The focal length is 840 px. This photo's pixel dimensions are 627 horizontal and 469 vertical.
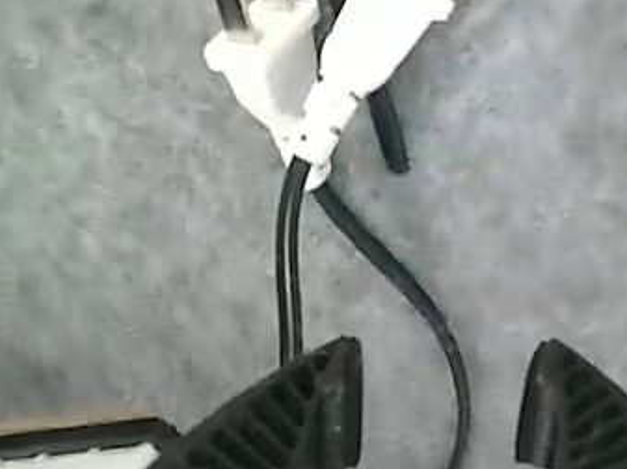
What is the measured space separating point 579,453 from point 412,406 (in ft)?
0.367

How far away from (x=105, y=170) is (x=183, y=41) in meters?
0.037

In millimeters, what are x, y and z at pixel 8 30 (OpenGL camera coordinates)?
(-63, 42, -186)

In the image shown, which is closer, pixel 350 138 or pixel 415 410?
pixel 350 138

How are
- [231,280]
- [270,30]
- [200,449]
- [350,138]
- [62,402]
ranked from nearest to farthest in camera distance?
[200,449] < [270,30] < [350,138] < [231,280] < [62,402]

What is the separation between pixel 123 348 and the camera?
223 mm

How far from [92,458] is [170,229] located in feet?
0.226

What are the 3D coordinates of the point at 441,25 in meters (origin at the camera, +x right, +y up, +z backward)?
(0.026, 0.043, -0.168)

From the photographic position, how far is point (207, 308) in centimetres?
21.2

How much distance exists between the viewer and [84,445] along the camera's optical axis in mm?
234

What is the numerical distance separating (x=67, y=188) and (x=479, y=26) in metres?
0.100

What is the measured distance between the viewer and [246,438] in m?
0.101

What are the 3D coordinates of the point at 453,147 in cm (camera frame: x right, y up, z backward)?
(3.0, 1.9, -18.0)

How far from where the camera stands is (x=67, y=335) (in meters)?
0.224

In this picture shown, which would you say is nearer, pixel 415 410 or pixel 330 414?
pixel 330 414

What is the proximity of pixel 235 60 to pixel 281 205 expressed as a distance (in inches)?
1.28

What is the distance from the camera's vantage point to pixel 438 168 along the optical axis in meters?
0.184

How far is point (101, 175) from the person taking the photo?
7.83 inches

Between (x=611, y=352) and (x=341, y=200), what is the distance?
0.076 meters

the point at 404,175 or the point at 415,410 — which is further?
the point at 415,410

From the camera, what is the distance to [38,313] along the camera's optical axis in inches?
8.72

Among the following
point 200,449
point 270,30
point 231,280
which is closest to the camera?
point 200,449

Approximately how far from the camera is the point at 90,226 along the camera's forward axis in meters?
0.206
